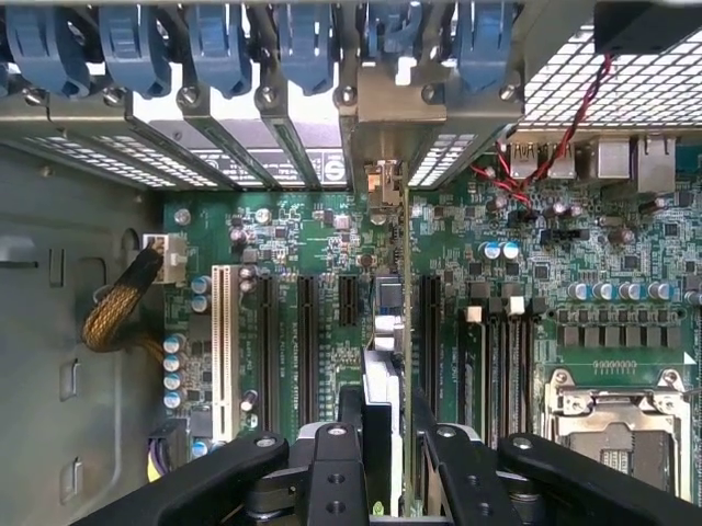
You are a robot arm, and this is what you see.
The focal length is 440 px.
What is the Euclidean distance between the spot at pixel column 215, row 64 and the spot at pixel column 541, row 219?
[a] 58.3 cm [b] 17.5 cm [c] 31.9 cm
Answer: [b] 17.5 cm
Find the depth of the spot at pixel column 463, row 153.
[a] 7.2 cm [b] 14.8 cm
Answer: [b] 14.8 cm
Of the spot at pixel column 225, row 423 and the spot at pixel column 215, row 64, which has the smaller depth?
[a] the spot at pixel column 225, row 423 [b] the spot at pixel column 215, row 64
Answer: [b] the spot at pixel column 215, row 64
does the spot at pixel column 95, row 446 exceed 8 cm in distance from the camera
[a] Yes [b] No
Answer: [a] Yes
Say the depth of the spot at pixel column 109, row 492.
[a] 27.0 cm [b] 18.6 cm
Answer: [b] 18.6 cm
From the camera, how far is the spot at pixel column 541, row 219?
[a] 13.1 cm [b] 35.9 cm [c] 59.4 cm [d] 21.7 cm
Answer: [d] 21.7 cm
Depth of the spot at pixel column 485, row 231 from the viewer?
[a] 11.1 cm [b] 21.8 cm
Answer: [b] 21.8 cm
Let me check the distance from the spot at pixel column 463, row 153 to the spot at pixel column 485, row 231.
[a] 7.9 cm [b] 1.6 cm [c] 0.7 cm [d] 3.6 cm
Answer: [a] 7.9 cm
